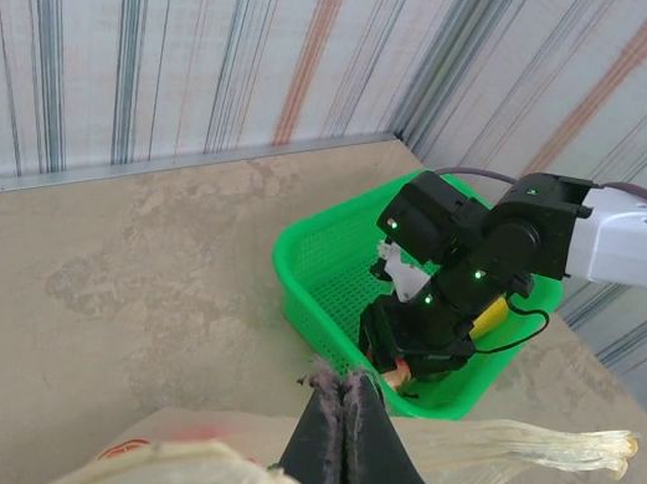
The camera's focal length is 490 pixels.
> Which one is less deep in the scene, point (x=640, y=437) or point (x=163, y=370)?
point (x=163, y=370)
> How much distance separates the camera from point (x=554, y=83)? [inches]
29.6
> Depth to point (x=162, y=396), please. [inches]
18.6
